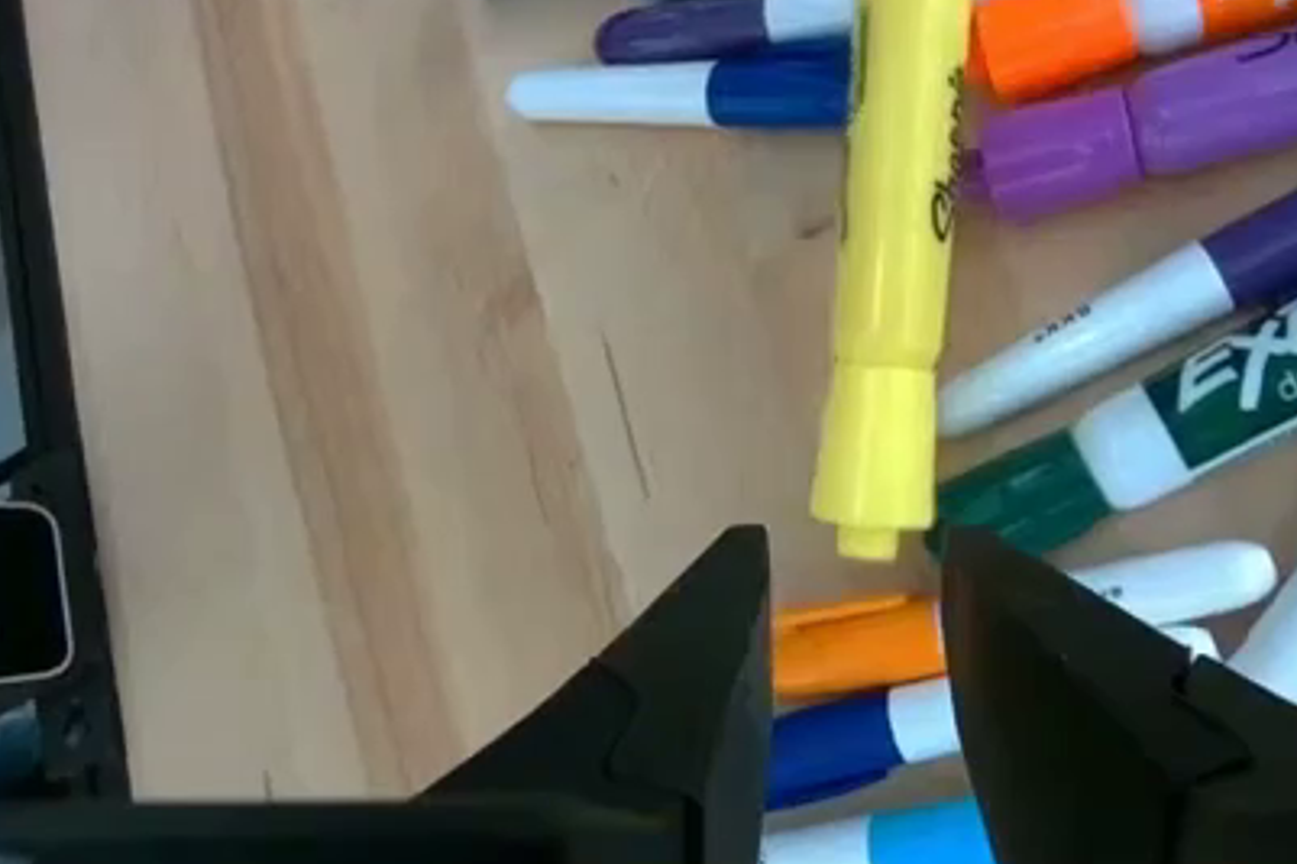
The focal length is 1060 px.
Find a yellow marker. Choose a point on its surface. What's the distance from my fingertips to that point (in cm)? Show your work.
Where the fingertips would meet: at (879, 577), depth ≈ 10.9 cm
Yellow marker: at (871, 490), depth ≈ 14.7 cm
Forward = object depth - fingertip depth = 14.7 - 10.9 = 3.8 cm
Right of the fingertips ≈ 0.3 cm
Down from the fingertips ≈ -0.6 cm
Straight-line distance = √(forward² + right² + down²) = √(3.8² + 0.3² + (-0.6)²) = 3.9 cm
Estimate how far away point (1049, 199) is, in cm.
17.0
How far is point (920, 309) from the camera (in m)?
0.15
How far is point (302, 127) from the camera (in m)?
0.25
